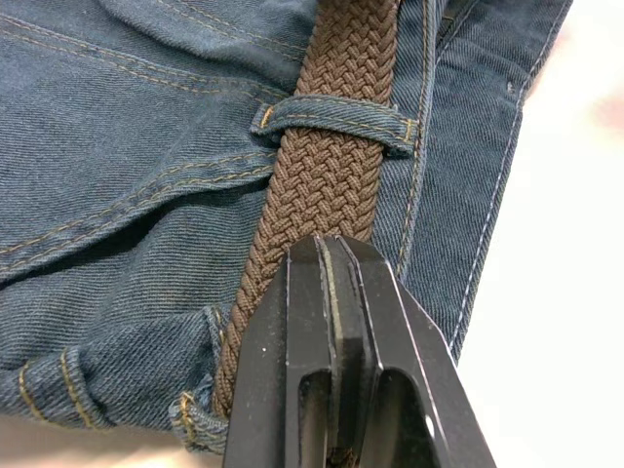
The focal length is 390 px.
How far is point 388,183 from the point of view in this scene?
0.356ft

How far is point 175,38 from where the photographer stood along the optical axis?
134 millimetres

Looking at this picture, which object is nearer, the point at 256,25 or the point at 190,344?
the point at 190,344

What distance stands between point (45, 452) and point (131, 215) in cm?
5.6

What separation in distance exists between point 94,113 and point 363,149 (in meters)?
0.09

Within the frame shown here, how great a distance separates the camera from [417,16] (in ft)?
0.43

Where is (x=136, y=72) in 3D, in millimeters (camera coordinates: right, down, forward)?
(-60, -56, 135)

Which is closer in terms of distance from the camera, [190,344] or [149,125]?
[190,344]

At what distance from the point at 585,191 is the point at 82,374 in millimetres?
163

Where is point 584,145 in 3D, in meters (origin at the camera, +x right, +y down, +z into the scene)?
(0.108, -0.034, 0.149)

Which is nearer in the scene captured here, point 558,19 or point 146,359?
point 146,359

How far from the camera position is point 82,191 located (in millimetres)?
107

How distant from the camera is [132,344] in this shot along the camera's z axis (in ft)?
0.27

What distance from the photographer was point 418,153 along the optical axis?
0.374 ft

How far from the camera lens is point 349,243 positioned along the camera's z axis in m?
0.08

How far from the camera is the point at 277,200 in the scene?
3.97 inches

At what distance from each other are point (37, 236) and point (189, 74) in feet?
0.24
